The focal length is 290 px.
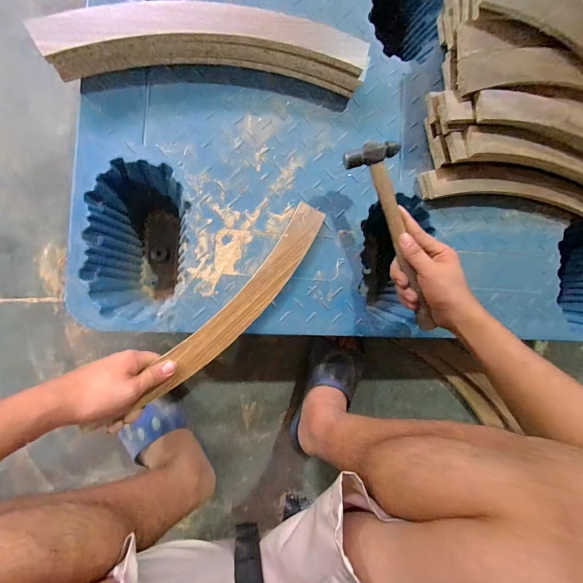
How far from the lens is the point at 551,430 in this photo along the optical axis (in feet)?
1.009

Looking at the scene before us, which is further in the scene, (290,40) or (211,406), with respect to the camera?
(211,406)

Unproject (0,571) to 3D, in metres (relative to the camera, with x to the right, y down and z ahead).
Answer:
(-0.185, 0.178, 0.181)

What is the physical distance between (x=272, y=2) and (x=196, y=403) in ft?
2.293

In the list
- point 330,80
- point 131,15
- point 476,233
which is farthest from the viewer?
point 476,233

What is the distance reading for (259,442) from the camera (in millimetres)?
572

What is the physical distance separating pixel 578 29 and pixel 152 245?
77.6 cm

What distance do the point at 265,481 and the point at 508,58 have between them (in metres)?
0.840

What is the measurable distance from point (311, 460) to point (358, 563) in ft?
1.096

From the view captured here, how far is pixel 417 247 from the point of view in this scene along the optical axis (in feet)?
1.290

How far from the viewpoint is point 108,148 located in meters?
0.403

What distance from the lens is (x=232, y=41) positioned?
0.398 m

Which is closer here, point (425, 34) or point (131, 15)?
point (131, 15)

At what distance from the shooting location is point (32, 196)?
507 mm

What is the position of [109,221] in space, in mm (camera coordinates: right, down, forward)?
(-280, -108, 439)

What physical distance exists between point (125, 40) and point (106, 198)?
20.3 cm

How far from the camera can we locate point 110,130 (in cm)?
40.6

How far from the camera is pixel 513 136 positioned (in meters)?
0.455

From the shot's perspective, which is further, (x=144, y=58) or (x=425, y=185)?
(x=425, y=185)

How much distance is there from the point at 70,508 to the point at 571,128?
81.1cm

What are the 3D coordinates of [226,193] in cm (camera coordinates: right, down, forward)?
(-9.9, -15.0, 43.6)

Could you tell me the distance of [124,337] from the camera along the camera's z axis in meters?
0.528

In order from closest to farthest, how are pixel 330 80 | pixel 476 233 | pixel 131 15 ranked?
pixel 131 15 → pixel 330 80 → pixel 476 233
